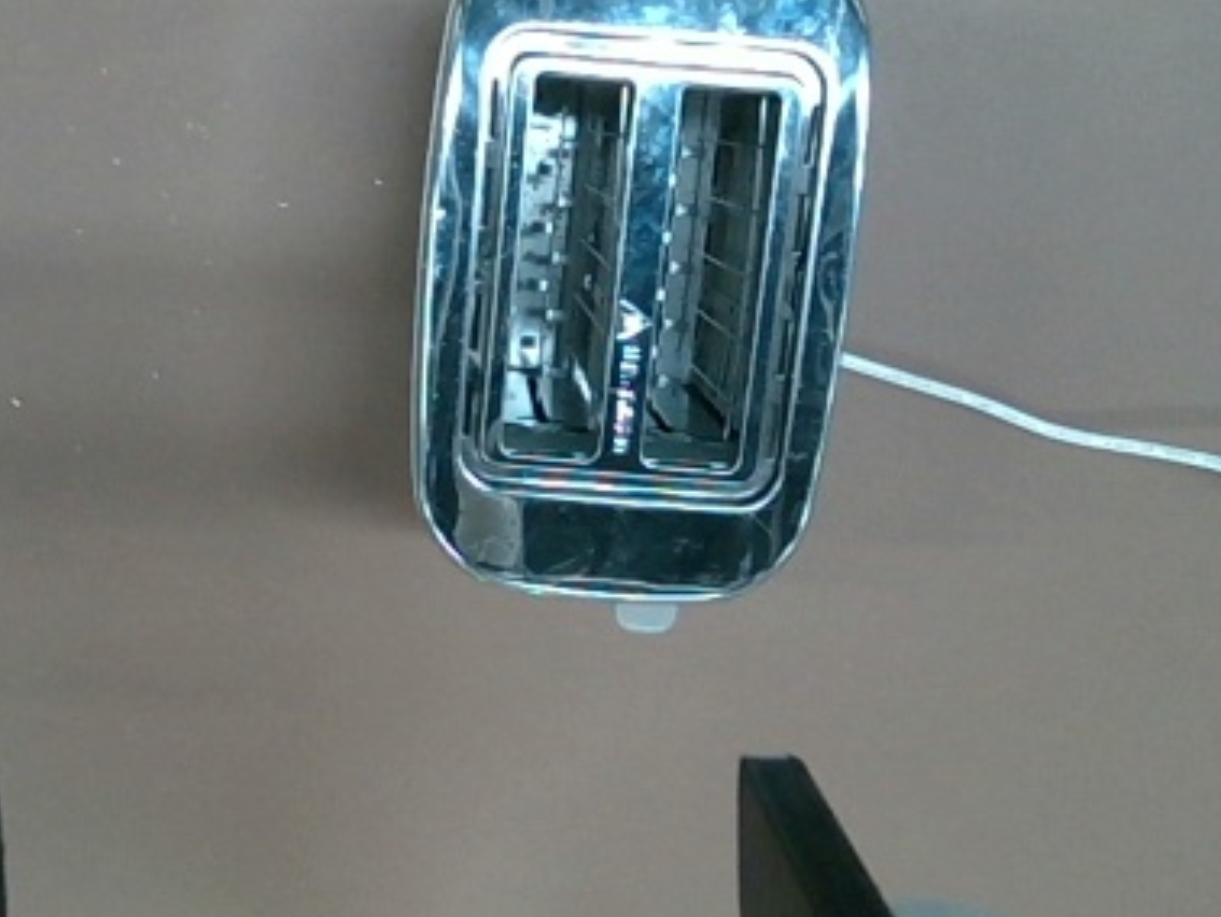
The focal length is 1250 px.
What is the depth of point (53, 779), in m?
0.671
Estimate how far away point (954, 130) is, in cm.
61.3
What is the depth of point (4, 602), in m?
0.655
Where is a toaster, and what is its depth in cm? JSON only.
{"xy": [641, 301], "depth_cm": 45.2}
